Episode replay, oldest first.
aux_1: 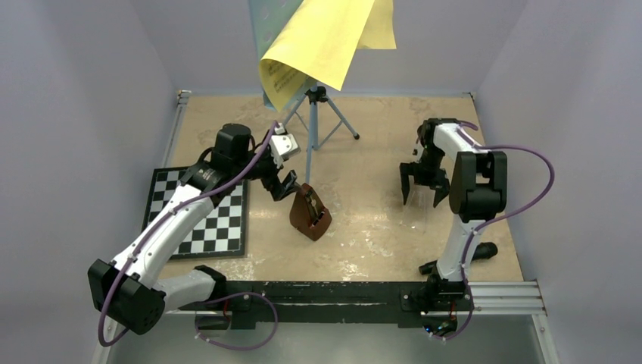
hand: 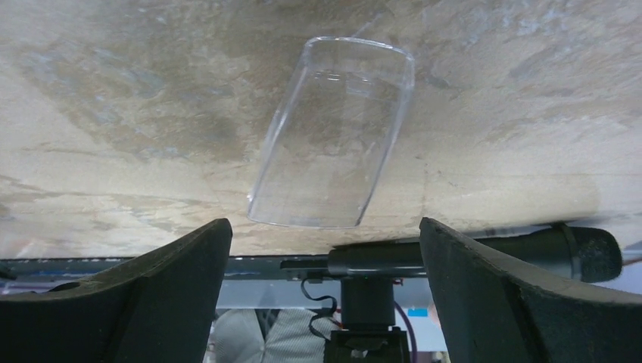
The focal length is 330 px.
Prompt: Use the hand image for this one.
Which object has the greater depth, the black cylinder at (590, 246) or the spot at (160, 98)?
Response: the black cylinder at (590, 246)

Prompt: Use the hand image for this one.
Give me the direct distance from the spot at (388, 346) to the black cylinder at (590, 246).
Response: 206 mm

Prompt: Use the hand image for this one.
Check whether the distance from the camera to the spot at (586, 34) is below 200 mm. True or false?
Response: true

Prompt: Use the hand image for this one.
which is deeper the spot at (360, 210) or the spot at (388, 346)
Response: the spot at (388, 346)

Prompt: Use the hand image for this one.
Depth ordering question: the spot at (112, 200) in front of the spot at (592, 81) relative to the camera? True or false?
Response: false

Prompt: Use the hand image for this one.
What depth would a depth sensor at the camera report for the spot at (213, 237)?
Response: 123 mm

